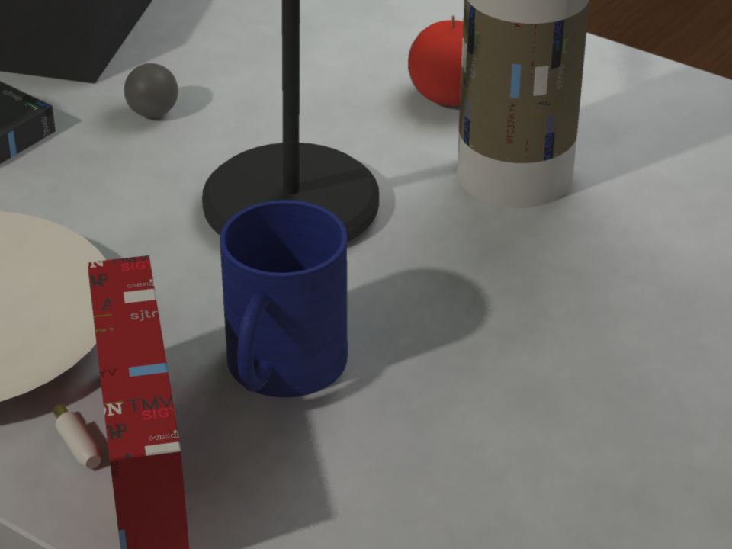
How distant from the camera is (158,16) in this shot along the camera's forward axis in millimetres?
1502

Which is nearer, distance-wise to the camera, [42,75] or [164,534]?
[164,534]

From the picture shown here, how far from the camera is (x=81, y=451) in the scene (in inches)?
41.36

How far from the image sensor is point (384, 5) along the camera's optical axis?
1.518m

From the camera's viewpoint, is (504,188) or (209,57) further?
(209,57)

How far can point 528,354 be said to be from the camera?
114.4 cm

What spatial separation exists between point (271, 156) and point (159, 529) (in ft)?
1.318

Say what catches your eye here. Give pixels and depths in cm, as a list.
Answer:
- box (138, 406): 96.7 cm
- mug (285, 307): 106.5 cm

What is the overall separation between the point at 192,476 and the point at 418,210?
31.4 cm

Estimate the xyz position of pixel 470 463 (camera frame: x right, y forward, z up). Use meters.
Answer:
(0.065, 1.063, -0.117)

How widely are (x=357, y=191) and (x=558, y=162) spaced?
149 mm

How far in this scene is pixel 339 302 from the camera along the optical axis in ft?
3.574

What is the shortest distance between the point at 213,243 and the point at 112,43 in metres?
0.280

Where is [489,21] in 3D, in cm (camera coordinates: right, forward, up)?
(8.5, 119.3, 17.5)

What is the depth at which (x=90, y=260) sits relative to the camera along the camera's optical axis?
119.0 cm

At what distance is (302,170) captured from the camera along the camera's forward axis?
1.283 metres

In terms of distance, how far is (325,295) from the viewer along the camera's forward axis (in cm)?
107.2

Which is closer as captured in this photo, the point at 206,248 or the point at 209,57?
the point at 206,248
